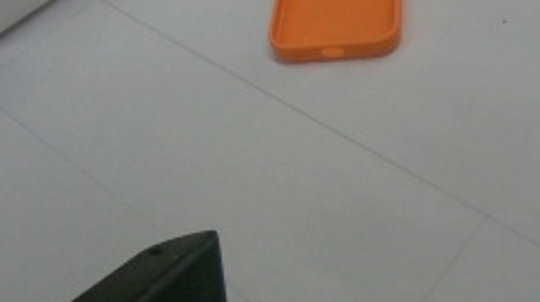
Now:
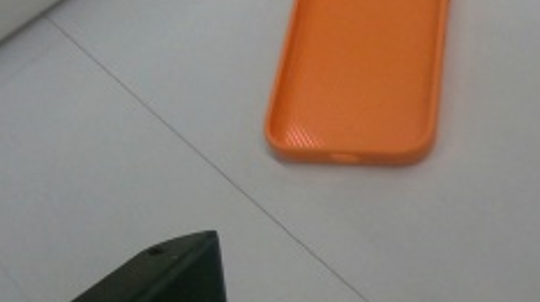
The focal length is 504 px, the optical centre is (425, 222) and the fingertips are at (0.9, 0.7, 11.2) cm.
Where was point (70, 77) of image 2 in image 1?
[103, 26]
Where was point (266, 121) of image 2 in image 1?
[270, 26]
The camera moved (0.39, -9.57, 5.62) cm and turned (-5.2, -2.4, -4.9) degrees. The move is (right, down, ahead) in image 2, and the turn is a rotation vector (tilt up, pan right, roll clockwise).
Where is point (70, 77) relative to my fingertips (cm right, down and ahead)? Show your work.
In image 1: (103, 26)
Lens distortion: small
Corrected for the turn = (103, 26) rotated by (5.2, 2.4, 4.9) degrees = (139, -50)
Disparity in y = -50 − 77 = -127 px
Pixels from centre = -50 − 222 = -272 px
Depth = (focal length × move down − pixels from centre × move ahead) / disparity = (504 × (-9.57) − (-272) × 5.62) / (-127) = (-4823.28 − (-1528.64)) / (-127) = -3294.64 / (-127) = 25.9 cm
Right of the camera ≈ -18.5 cm
Down from the camera ≈ -7.6 cm
From the fingertips = (right, down, depth) − fingertips = (-18.5, -7.6, 25.9) − (0.9, 0.7, 11.2) = (-19.4, -8.3, 14.7) cm
Between the fingers? no
